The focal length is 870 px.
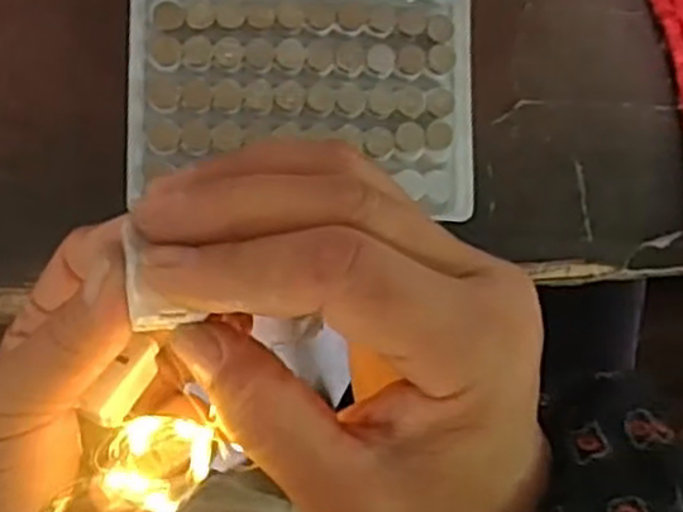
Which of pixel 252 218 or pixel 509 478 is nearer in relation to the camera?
pixel 252 218

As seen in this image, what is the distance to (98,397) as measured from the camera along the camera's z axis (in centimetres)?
23.1

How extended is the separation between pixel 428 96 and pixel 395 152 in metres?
0.025

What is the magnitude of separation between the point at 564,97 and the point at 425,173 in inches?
2.58

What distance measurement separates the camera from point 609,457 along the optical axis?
251mm

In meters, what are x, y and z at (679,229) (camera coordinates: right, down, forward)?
(0.130, -0.011, 0.358)

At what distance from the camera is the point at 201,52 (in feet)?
1.032

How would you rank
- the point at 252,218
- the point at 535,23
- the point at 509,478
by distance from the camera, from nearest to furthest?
the point at 252,218, the point at 509,478, the point at 535,23

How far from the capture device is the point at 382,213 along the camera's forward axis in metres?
0.206

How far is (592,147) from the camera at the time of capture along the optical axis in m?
0.354

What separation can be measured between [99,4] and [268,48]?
6.8 cm

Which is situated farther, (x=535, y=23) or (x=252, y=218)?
(x=535, y=23)

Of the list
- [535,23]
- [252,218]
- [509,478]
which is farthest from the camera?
[535,23]

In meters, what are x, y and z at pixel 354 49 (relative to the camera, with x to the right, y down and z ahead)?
(0.004, -0.080, 0.332)

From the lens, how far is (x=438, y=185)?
33.8 centimetres

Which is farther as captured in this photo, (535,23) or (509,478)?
(535,23)

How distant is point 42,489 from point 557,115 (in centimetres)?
23.8

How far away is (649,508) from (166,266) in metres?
0.142

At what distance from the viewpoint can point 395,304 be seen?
19.5cm

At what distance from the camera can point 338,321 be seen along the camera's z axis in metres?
0.196

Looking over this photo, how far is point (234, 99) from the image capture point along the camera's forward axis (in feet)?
1.041

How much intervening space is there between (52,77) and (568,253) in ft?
0.688

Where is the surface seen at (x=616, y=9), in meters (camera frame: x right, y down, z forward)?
(0.109, -0.100, 0.358)
